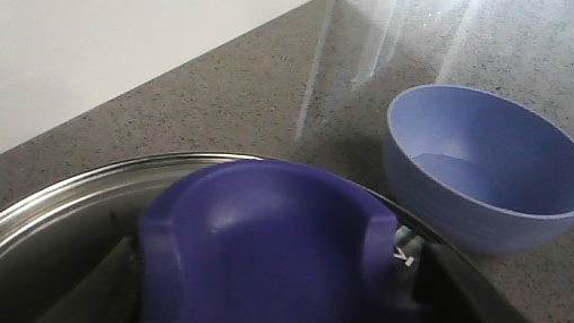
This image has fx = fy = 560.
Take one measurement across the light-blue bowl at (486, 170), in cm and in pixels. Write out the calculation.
Physical size ≈ 14.4 cm
Edges: (392, 102), (566, 229)
Size in pixels = √((566 - 392)² + (229 - 102)²) = 215 px
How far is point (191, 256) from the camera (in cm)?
10.0
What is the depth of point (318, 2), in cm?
70.3
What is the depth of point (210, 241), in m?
0.109
